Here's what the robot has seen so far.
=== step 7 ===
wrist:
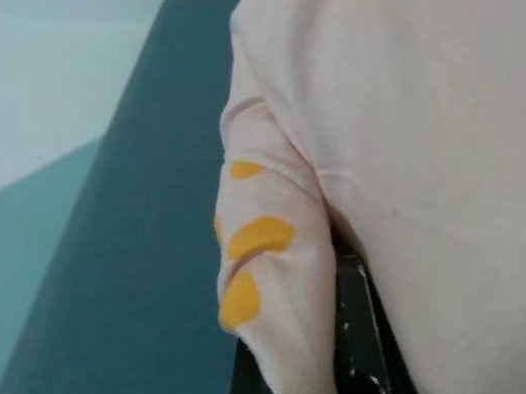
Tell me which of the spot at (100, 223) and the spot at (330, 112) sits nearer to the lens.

The spot at (330, 112)

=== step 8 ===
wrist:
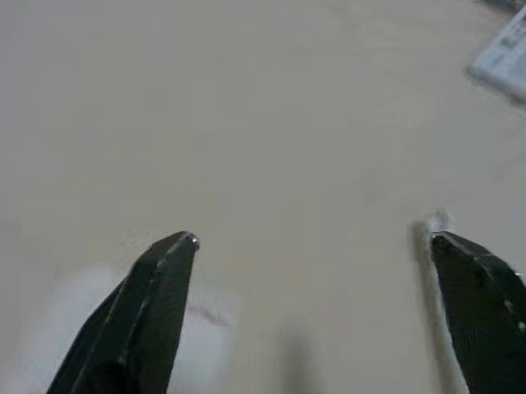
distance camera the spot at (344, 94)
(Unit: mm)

Approx. 376 millimetres

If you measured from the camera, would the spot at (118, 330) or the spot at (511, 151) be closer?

The spot at (118, 330)

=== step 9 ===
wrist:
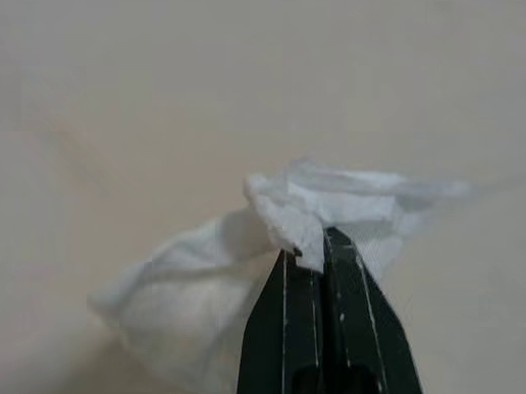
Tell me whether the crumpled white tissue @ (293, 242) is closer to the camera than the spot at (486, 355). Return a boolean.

True

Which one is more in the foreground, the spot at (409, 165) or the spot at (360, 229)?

The spot at (360, 229)

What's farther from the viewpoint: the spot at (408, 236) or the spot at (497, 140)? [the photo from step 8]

The spot at (497, 140)

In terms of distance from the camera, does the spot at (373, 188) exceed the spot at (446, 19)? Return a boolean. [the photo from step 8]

False

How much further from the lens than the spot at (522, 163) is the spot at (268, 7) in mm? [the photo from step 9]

Approx. 97 millimetres

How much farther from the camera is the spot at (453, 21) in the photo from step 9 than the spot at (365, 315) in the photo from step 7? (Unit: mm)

399 millimetres

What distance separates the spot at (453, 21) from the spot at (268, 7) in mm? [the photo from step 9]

Approx. 226 millimetres

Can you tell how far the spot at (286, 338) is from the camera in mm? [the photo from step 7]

Approx. 61 millimetres

